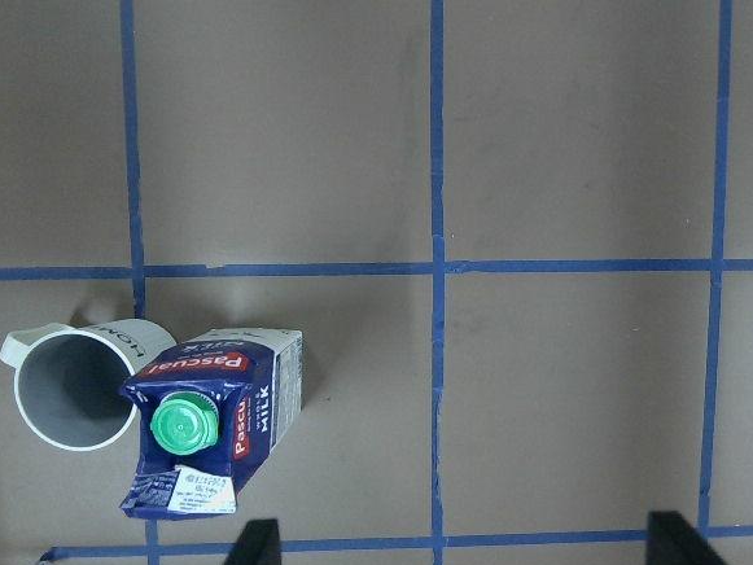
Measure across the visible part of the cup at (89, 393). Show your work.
Actual span ~ 8.6 cm
Edge pixels: (86, 325), (93, 450)
Span in pixels = sqrt((93 - 86)**2 + (450 - 325)**2) = 125 px
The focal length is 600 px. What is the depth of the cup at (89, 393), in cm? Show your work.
Depth = focal length * actual span / span in pixels = 600 * 8.6 / 125 = 41.3 cm
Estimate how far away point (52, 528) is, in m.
0.512
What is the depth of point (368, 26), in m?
0.478
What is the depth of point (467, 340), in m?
0.510
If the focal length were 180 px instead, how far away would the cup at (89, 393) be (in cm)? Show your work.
Depth = focal length * actual span / span in pixels = 180 * 8.6 / 125 = 12.4 cm
